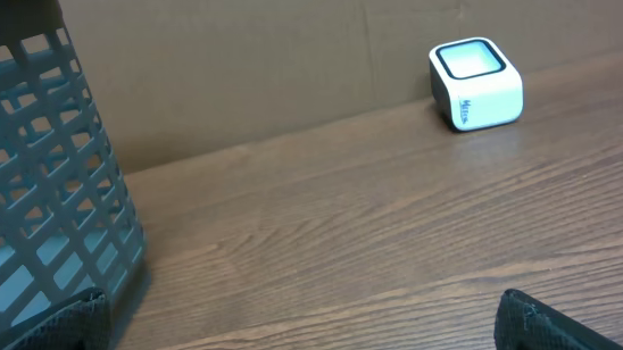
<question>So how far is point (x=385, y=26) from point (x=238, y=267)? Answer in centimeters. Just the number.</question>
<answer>42.5</answer>
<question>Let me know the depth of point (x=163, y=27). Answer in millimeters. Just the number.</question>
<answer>541</answer>
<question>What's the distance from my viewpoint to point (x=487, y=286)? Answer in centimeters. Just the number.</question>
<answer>28.4</answer>
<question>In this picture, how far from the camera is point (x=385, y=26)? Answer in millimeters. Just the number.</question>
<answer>572</answer>
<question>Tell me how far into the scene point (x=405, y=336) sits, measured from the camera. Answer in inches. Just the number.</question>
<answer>10.4</answer>
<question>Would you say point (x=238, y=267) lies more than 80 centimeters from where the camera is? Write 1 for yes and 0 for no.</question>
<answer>0</answer>
